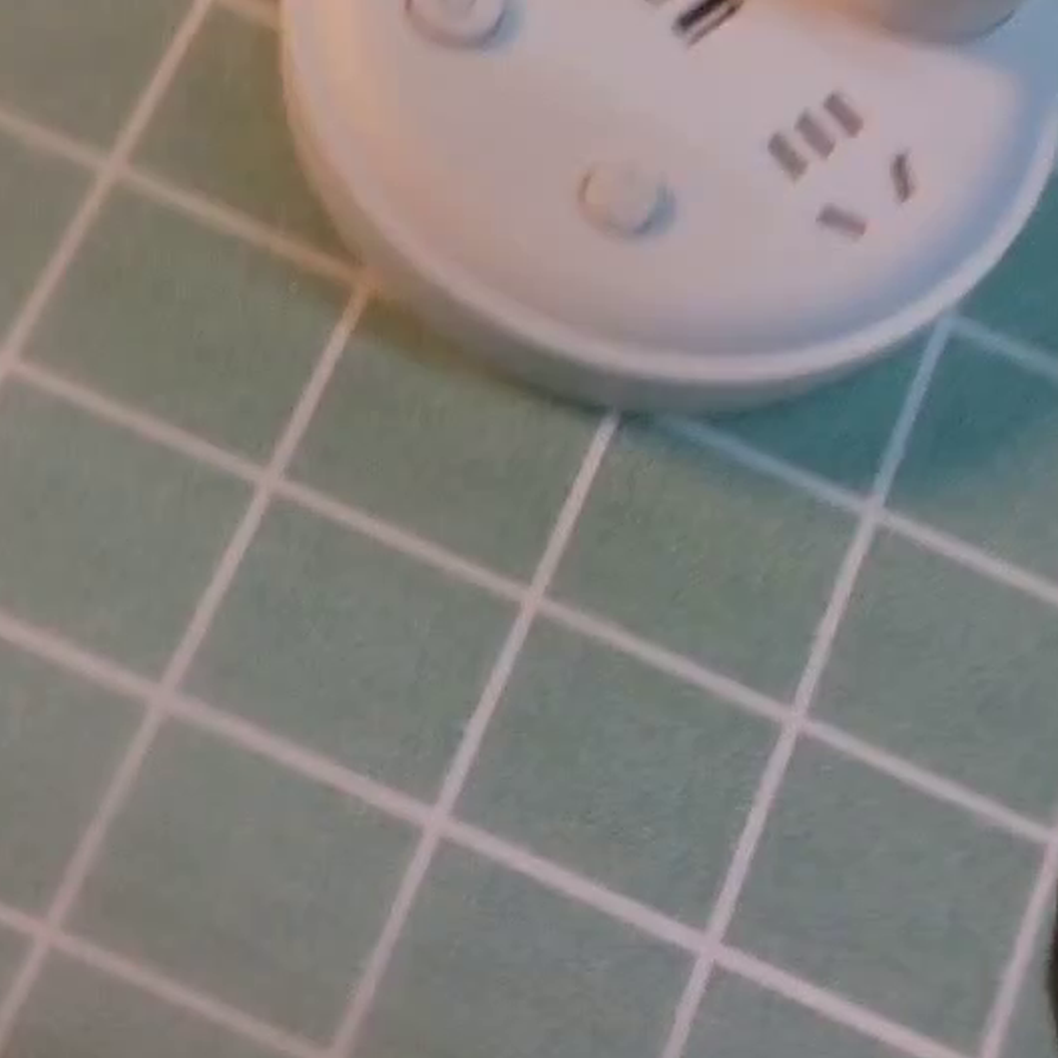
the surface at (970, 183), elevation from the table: 30 millimeters.
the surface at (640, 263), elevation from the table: 30 millimeters.
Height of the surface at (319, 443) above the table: 0 millimeters.
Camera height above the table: 297 millimeters.
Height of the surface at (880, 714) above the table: 0 millimeters.
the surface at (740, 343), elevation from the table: 28 millimeters.
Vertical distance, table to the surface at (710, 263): 31 millimeters.
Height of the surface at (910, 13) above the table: 37 millimeters.
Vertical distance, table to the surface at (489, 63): 31 millimeters.
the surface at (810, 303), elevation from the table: 30 millimeters.
